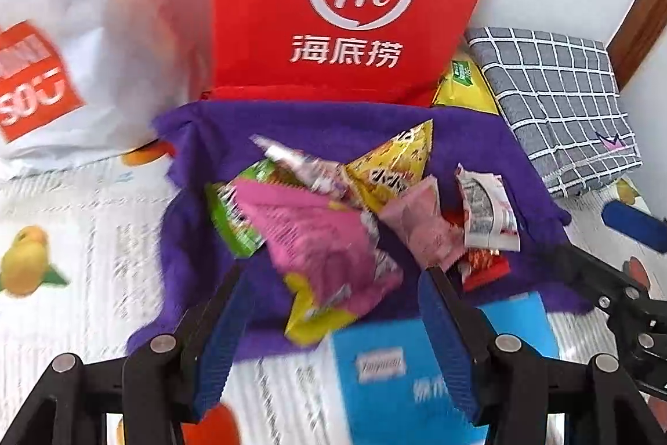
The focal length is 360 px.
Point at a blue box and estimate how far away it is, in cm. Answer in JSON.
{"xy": [399, 394], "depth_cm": 16.0}
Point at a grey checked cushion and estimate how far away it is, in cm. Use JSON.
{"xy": [556, 100], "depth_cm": 41.1}
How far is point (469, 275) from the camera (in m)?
0.267
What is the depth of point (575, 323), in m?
0.266
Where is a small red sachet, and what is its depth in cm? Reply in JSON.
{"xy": [486, 264], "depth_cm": 27.0}
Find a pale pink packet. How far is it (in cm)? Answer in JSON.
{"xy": [422, 227], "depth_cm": 26.8}
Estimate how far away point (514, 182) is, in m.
0.333
